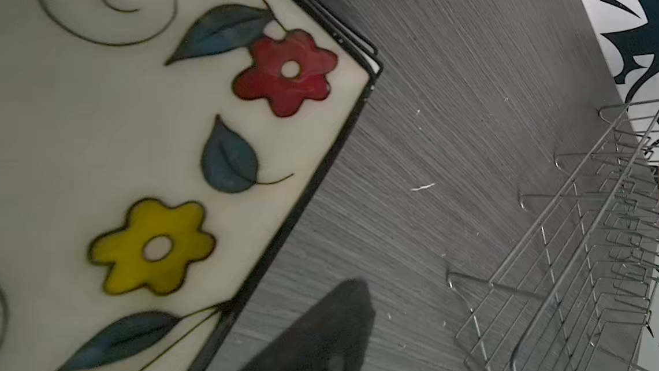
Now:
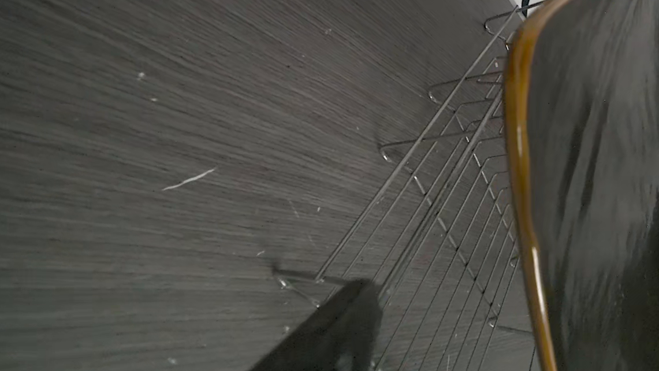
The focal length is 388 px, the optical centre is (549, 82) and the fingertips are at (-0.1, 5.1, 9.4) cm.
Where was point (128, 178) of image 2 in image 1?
[399, 177]
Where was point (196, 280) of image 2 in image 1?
[411, 261]
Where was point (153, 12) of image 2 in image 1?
[431, 73]
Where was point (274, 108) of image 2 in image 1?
[470, 149]
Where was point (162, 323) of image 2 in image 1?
[391, 285]
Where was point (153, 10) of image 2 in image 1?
[432, 71]
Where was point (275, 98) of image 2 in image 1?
[472, 142]
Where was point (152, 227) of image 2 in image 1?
[401, 214]
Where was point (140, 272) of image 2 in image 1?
[390, 243]
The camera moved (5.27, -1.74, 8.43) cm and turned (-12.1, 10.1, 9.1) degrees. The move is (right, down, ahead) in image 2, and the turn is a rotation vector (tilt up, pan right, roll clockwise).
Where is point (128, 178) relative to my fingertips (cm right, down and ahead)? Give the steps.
In image 1: (399, 177)
Lens distortion: small
With the camera's turn undone = (399, 177) rotated by (12.1, -10.1, -9.1) degrees = (333, 127)
Parallax in x = 333 - 128 = 205 px
Pixels from centre = 333 - 549 = -216 px
Depth = (focal length × move right - pixels from centre × move ahead) / parallax = (388 × 5.27 - (-216) × 8.43) / 205 = (2044.76 - (-1820.88)) / 205 = 3865.64 / 205 = 18.9 cm
Right of the camera ≈ -20.6 cm
Down from the camera ≈ 4.4 cm
Offset = (right, down, depth) - fingertips = (-20.6, 4.4, 18.9) - (-0.1, 5.1, 9.4) = (-20.5, -0.7, 9.5) cm
Is that point where the fingertips would close? no
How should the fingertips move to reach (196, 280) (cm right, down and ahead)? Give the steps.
In image 1: (411, 261)
Lens distortion: small
With the camera's turn undone = (411, 261) rotated by (12.1, -10.1, -9.1) degrees = (367, 203)
Parallax in x = 367 - 196 = 171 px
Pixels from centre = 367 - 549 = -182 px
Depth = (focal length × move right - pixels from centre × move ahead) / parallax = (388 × 5.27 - (-182) × 8.43) / 171 = (2044.76 - (-1534.26)) / 171 = 3579.02 / 171 = 20.9 cm
Right of the camera ≈ -19.1 cm
Down from the camera ≈ 10.0 cm
Offset = (right, down, depth) - fingertips = (-19.1, 10.0, 20.9) - (-0.1, 5.1, 9.4) = (-19.0, 4.9, 11.5) cm
Is that point where the fingertips would close? no
